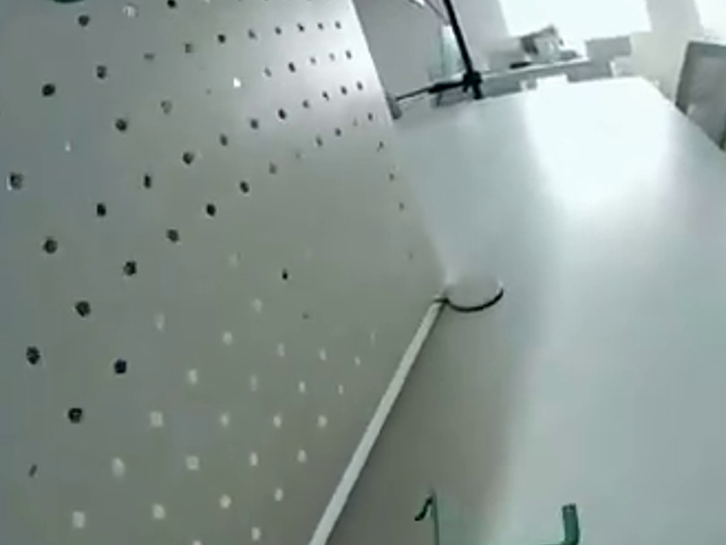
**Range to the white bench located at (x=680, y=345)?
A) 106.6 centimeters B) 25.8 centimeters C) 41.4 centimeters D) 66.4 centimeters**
B

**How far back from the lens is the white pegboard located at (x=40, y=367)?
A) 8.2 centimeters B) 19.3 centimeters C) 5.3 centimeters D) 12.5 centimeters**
D

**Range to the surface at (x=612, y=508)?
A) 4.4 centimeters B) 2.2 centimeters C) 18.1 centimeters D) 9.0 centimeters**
C

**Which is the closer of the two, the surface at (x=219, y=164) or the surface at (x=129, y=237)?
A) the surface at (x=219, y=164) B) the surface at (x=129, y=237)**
B

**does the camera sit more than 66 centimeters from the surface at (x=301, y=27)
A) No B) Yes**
A

